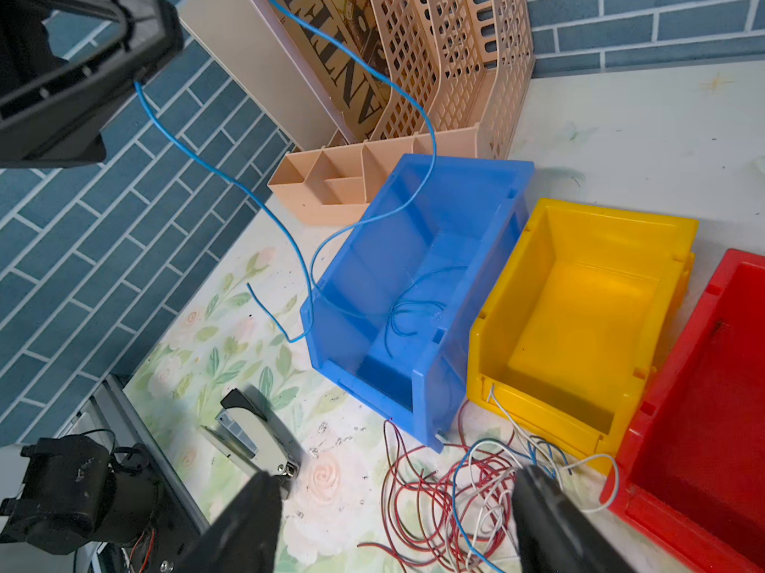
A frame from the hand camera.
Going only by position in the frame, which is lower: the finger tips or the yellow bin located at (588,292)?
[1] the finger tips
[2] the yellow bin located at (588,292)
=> [1]
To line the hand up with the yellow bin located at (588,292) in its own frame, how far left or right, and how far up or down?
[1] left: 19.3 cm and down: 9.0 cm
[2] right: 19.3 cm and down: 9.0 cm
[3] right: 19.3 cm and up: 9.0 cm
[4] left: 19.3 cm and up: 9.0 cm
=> [2]
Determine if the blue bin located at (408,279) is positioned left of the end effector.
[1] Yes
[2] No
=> [2]
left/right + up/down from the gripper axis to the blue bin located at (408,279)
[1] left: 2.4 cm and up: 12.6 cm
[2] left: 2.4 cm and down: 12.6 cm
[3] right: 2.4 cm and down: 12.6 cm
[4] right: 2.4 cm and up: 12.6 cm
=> [3]
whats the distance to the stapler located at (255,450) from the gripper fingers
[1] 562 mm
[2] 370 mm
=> [2]
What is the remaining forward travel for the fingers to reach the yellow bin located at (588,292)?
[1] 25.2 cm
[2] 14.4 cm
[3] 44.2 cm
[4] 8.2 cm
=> [1]
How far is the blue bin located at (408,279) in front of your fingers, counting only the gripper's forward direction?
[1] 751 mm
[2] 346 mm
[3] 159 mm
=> [2]
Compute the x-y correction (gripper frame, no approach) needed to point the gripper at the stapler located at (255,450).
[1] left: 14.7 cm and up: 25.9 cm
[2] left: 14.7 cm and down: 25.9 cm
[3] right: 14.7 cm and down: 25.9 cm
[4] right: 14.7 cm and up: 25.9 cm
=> [2]
